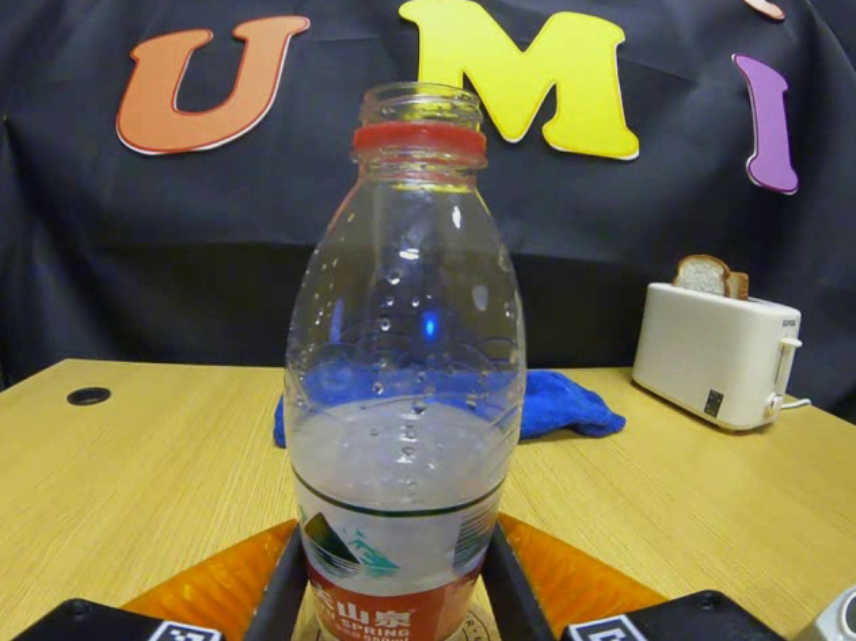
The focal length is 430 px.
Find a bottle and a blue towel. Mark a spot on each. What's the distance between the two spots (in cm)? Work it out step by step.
Bottle: pixel (404, 338), depth ~ 8.9 cm
Blue towel: pixel (560, 405), depth ~ 36.4 cm
Difference across the image ~ 15.4 cm
Depth difference = 36.4 - 8.9 = 27.5 cm
Total distance = sqrt(difference across the image**2 + depth difference**2) = sqrt(15.4**2 + 27.5**2) = 31.5 cm
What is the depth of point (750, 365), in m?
0.315
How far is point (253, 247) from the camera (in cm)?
47.7
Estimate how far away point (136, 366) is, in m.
0.481
